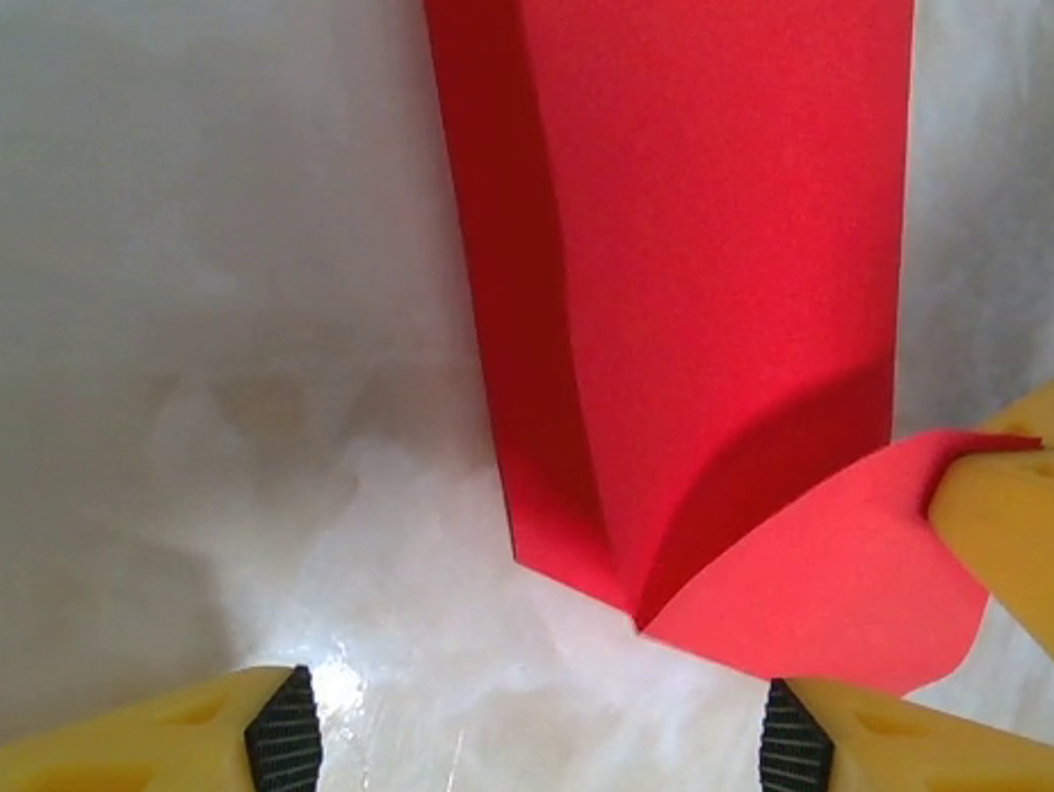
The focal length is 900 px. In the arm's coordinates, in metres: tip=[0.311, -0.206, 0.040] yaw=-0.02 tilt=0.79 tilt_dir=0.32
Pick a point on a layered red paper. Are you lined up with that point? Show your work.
Layered red paper: pixel (592, 78)
Where the gripper would land if lowered straight down: (393, 626)
Offset right in the picture ≈ 0.025 m
Offset up in the picture ≈ 0.068 m
Picture right, in the arm's axes = (cos(yaw), sin(yaw)) = (cos(-0.02), sin(-0.02)) = (1.000, -0.020)
Picture up, in the arm's axes = (-sin(yaw), cos(yaw)) = (0.020, 1.000)
Move = offset right * picture right + offset up * picture up = 0.025 * (1.000, -0.020) + 0.068 * (0.020, 1.000) = (0.026, 0.068) m
Target = tip + move = (0.311, -0.206) + (0.026, 0.068) = (0.337, -0.138) m
Distance to move = sqrt(0.026^2 + 0.068^2) = 0.073 m
Lined up (within 0.02 m)? 0.073 >= 0.02, so no
